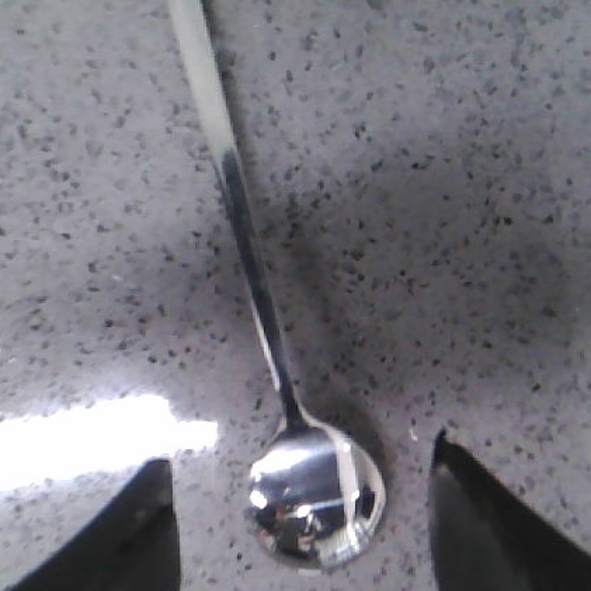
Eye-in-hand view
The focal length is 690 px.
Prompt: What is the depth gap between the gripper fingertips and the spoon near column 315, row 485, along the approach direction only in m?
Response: 0.061 m

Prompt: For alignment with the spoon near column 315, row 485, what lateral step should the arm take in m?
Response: 0.003 m right

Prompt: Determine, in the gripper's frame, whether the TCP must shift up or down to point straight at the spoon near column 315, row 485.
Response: down

